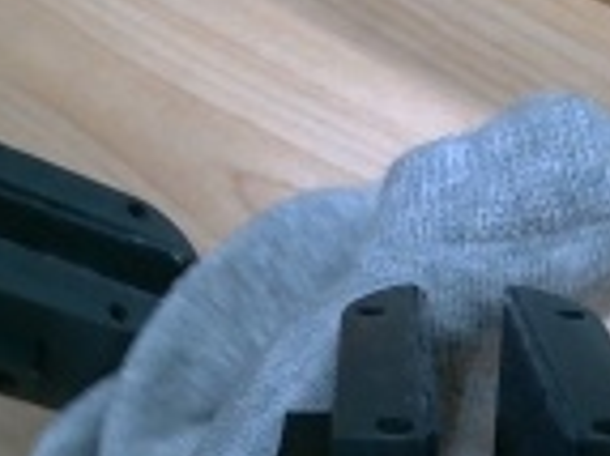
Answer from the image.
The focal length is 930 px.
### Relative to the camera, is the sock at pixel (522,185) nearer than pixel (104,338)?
Yes

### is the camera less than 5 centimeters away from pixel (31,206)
No

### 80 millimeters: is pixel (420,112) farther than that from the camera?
Yes

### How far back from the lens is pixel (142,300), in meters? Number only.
0.125

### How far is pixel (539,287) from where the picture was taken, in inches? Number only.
3.7

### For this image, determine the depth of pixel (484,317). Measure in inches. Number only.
3.6

